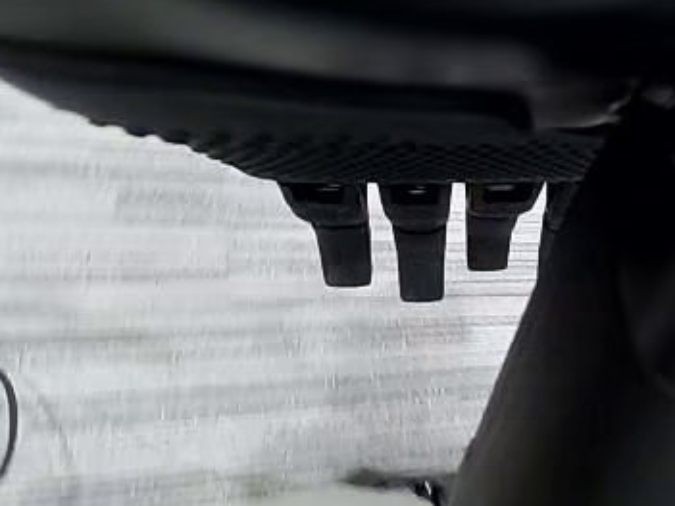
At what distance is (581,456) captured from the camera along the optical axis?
0.206 feet

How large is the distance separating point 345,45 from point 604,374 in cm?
4.4

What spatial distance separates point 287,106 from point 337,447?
2.055ft

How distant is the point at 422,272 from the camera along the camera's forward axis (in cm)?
19.7

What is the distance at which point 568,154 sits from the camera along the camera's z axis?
0.078 m

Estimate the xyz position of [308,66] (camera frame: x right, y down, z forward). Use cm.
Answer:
(-0.3, -2.0, 6.5)

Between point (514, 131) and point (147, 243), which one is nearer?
point (514, 131)

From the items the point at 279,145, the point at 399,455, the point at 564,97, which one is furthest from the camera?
the point at 399,455

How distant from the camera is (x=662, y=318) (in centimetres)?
5.3

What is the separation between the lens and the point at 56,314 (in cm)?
68.6

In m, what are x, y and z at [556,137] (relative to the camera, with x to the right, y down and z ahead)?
(0.028, -0.015, 0.072)

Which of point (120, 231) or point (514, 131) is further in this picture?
point (120, 231)

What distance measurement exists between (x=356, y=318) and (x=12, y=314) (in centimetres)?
34.3

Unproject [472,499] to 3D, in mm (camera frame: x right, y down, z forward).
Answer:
(19, 36, 83)

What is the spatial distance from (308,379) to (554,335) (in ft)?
2.044

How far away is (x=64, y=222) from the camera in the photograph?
0.700 metres

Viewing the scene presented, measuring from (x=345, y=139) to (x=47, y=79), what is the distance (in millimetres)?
34

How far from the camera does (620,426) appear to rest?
0.058m

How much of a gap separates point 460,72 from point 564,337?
0.032m

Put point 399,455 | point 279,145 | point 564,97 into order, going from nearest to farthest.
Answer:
point 564,97 → point 279,145 → point 399,455

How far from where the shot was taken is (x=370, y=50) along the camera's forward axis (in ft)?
0.199

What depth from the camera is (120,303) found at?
0.688m

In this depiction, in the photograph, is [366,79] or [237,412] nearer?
[366,79]
